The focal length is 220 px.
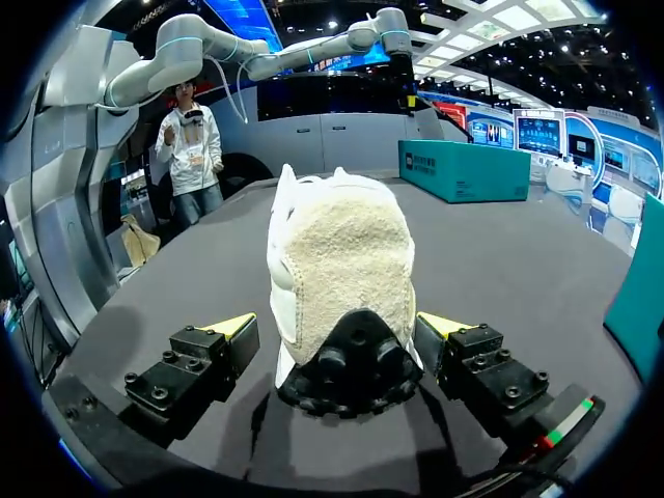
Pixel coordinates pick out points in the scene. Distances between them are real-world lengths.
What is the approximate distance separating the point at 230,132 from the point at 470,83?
5900mm

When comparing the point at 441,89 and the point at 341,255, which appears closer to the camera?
the point at 341,255

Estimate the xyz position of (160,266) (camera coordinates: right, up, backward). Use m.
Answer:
(-0.293, -0.045, -0.278)

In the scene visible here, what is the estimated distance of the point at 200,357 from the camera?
6.3 centimetres

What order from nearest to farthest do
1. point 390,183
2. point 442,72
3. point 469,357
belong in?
point 469,357 → point 390,183 → point 442,72

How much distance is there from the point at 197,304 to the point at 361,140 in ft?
8.510

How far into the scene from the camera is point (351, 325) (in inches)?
2.73

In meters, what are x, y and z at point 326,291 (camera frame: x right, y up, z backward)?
(-0.003, -0.017, -0.072)

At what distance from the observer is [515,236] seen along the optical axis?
278 millimetres

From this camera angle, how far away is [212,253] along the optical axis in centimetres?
31.0

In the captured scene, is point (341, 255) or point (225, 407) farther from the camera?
point (225, 407)

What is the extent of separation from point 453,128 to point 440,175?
2770mm

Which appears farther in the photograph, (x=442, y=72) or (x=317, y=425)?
(x=442, y=72)

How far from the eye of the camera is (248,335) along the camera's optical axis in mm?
99

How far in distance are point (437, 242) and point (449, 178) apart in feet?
0.753

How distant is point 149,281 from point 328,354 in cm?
32.3

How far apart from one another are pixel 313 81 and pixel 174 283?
9.336 feet

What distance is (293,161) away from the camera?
2.452 m

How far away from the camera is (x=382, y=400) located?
93mm

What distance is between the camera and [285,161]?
2441 mm

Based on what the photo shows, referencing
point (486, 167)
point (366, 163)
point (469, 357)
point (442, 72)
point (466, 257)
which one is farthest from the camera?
point (442, 72)

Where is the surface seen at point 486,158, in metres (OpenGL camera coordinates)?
(0.346, 0.188, -0.400)

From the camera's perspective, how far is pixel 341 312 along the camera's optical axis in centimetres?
7.2
